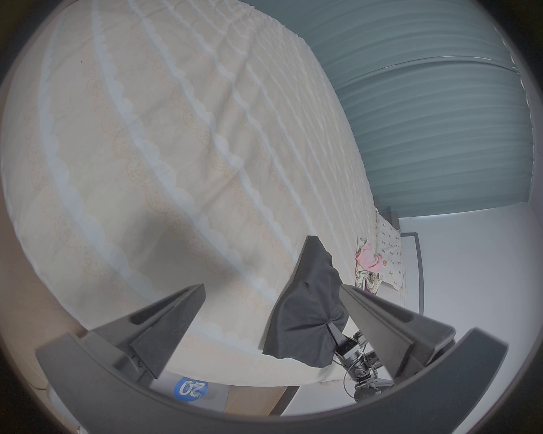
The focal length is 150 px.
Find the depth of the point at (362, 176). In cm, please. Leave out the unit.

93.1

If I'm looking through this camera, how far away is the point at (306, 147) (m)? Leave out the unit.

0.299

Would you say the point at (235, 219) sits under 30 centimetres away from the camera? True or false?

true

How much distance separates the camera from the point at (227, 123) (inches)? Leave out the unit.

6.1

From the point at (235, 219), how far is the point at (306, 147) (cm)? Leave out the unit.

24.0

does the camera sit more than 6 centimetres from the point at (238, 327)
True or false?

true

